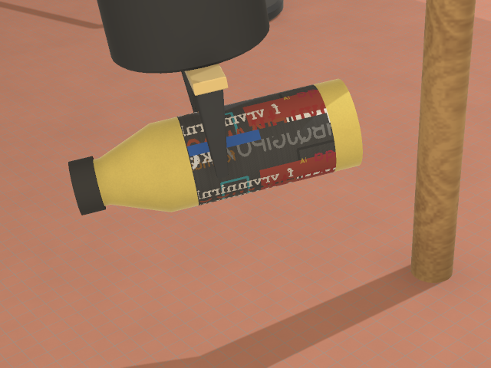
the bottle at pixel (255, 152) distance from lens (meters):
0.465
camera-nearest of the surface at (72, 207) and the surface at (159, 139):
surface at (159, 139)
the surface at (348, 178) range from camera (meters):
0.724
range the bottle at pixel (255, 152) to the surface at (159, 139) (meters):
0.050
